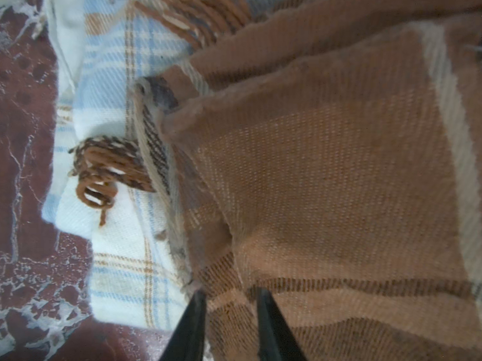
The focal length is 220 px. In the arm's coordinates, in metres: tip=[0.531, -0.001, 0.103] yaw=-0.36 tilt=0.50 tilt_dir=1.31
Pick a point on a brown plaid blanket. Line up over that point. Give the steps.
Brown plaid blanket: pixel (344, 151)
Where the gripper would land: (234, 275)
Gap right in the picture ≈ 0.052 m
Gap up in the picture ≈ 0.061 m
Picture right, in the arm's axes = (cos(yaw), sin(yaw)) = (cos(-0.36), sin(-0.36)) = (0.936, -0.352)
Picture up, in the arm's axes = (-sin(yaw), cos(yaw)) = (0.352, 0.936)
Move = gap right × picture right + gap up × picture up = 0.052 × (0.936, -0.352) + 0.061 × (0.352, 0.936) = (0.070, 0.039) m
Goal = tip + move = (0.531, -0.001) + (0.070, 0.039) = (0.601, 0.038) m
Distance to move = √(0.070² + 0.039²) = 0.080 m
Lined up before moving (within 0.02 m)? 0.080 ≥ 0.02, so no
